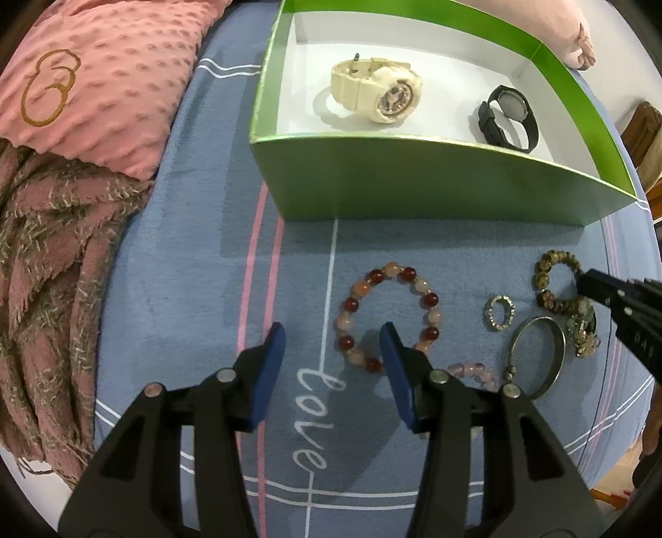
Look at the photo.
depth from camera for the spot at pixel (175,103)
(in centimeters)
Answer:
around 14.3 centimeters
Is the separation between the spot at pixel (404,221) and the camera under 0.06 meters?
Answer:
nope
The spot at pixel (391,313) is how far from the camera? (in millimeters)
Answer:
around 134 millimeters
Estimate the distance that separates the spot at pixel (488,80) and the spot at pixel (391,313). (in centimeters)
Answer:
around 26.6 centimeters
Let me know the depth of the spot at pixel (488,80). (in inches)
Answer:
around 7.1 inches
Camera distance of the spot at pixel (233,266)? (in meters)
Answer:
around 0.138 meters
